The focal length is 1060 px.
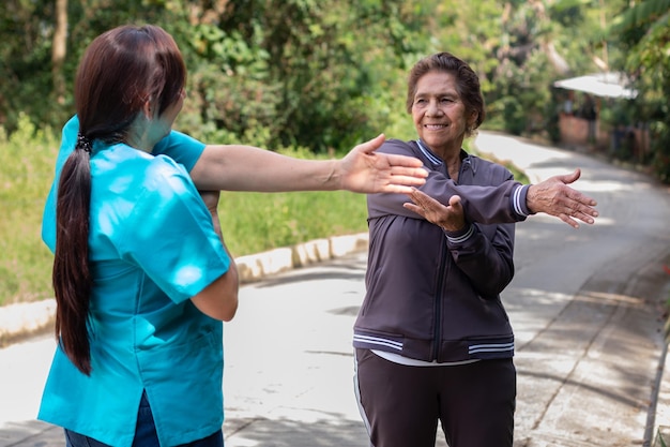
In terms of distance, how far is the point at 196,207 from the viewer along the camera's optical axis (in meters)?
2.32

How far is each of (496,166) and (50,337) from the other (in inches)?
229

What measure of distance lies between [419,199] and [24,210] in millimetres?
10035

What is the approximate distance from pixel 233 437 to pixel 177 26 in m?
13.9

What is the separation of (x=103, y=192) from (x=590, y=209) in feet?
4.29

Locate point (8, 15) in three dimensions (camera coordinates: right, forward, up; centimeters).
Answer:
(-612, 1984, 389)

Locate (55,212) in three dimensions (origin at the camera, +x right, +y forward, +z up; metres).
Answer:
(-0.64, 2.43, 0.02)

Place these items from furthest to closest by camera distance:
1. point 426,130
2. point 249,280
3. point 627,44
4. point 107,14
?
point 627,44 > point 107,14 > point 249,280 > point 426,130

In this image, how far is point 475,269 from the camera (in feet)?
10.2

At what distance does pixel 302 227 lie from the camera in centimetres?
1360

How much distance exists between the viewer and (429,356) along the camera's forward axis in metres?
3.15

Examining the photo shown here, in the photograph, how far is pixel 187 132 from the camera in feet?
59.5

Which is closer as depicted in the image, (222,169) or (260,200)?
(222,169)

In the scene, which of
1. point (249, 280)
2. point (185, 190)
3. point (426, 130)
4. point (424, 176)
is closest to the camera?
point (185, 190)

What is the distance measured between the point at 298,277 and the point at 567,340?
3731 mm

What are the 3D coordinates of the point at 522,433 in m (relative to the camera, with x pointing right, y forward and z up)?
(1.03, 5.84, -1.16)

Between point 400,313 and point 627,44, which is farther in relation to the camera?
point 627,44

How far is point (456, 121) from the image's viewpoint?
3.36 metres

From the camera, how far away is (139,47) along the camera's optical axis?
2324 millimetres

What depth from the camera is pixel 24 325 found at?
841 centimetres

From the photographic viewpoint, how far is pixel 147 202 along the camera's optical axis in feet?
7.50

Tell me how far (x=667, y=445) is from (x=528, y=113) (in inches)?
1702

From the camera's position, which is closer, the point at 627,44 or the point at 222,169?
the point at 222,169
